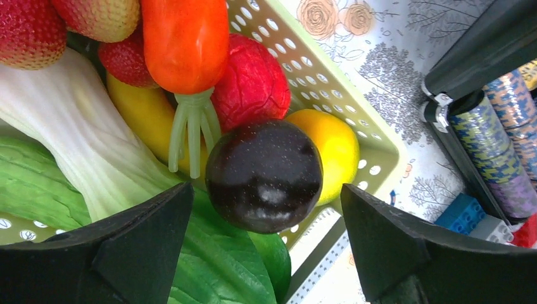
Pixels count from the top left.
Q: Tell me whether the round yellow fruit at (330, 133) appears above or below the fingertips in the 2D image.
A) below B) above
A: B
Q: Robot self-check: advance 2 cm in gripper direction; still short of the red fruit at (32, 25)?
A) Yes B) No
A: A
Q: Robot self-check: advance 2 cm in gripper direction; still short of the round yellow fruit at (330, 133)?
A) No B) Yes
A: B
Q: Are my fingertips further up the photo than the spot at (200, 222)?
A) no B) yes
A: B
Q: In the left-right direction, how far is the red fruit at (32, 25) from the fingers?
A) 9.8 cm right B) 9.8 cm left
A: B
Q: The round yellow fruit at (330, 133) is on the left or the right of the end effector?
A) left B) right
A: B
